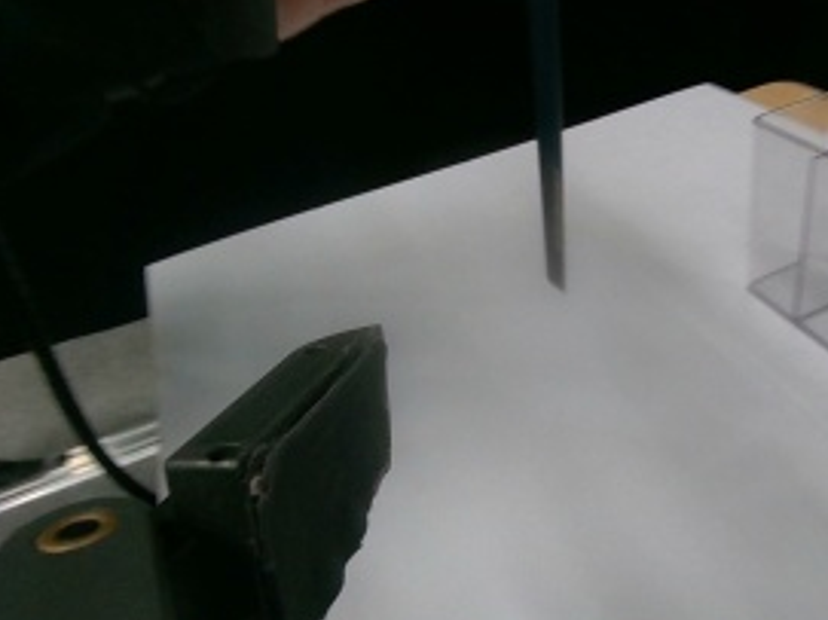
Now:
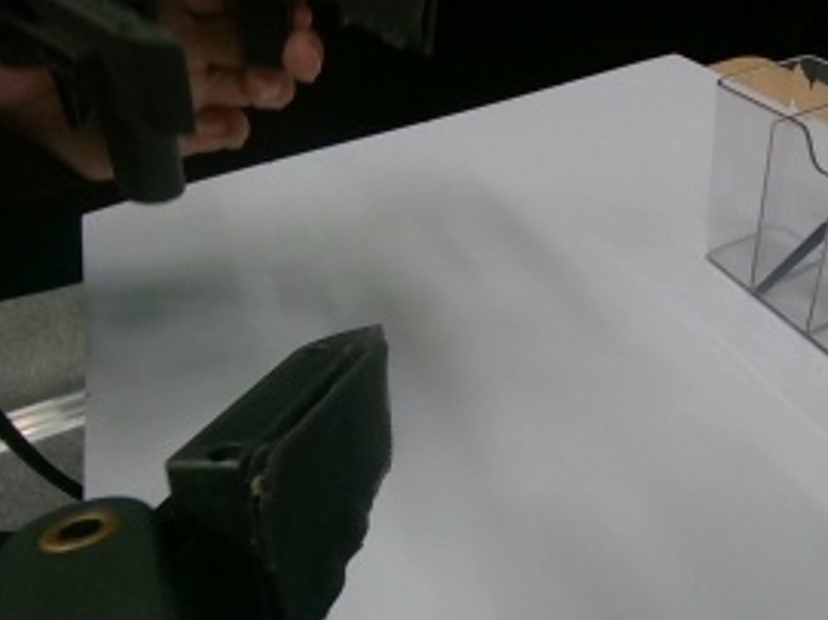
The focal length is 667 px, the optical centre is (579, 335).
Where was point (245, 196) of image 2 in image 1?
[296, 239]
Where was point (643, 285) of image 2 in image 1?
[686, 316]
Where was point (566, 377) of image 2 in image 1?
[615, 411]
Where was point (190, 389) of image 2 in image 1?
hidden
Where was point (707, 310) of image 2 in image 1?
[751, 340]
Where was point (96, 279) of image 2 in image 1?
[160, 314]
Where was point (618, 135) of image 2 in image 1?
[654, 167]
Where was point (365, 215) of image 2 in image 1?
[411, 254]
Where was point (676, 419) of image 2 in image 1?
[726, 452]
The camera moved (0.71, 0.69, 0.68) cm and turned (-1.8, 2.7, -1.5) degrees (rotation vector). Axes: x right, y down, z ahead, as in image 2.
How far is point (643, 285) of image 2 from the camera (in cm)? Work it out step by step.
Match in image 1: (686, 316)
Lens distortion: small
With the camera's turn undone = (686, 316) rotated by (1.8, -2.7, 1.5) degrees = (655, 298)
Shift in y = 298 − 285 = 13 px
Pixels from centre = 298 − 335 = -37 px
Depth = (focal length × move down − pixels from centre × move ahead) / shift = (667 × 0.69 − (-37) × 0.68) / 13 = (460.23 − (-25.16)) / 13 = 485.39 / 13 = 37.3 cm
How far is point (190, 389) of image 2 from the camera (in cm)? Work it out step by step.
Match in image 1: hidden, so can't triangulate
Depth by eye ≈ 32.6 cm
